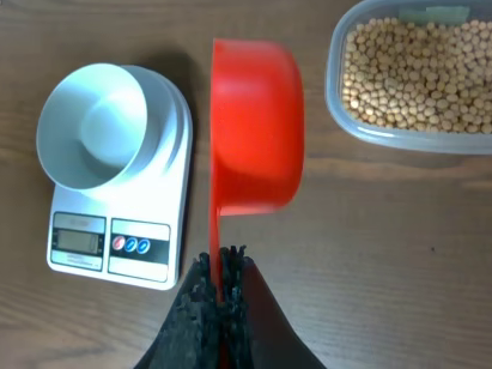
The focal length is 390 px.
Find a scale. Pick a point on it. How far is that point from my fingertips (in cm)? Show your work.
Where the fingertips would meet: pixel (210, 294), depth ≈ 9.5 cm
Scale: pixel (117, 218), depth ≈ 39.2 cm
Forward = object depth - fingertip depth = 39.2 - 9.5 = 29.7 cm
Right of the fingertips ≈ -9.4 cm
Down from the fingertips ≈ 3.3 cm
Straight-line distance = √(forward² + right² + down²) = √(29.7² + (-9.4)² + 3.3²) = 31.3 cm
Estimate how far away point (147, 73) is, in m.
0.39
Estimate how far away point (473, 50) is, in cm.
29.0
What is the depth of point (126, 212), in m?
0.39
